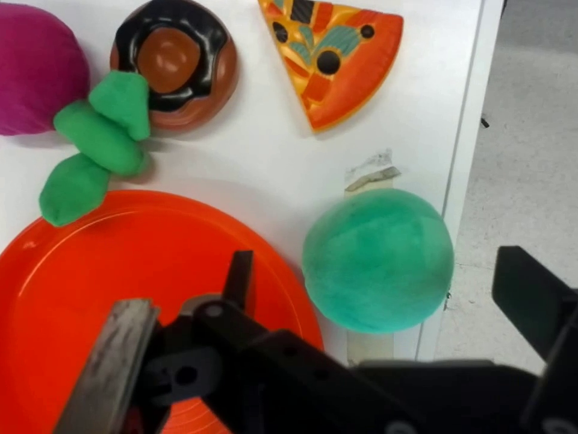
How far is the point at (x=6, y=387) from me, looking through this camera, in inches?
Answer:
9.7
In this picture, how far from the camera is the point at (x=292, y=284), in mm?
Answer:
223
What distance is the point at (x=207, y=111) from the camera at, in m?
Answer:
0.211
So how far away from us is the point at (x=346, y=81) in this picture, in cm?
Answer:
20.7
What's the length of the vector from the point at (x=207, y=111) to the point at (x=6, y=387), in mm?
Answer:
190
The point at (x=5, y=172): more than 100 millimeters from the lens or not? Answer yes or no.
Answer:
yes
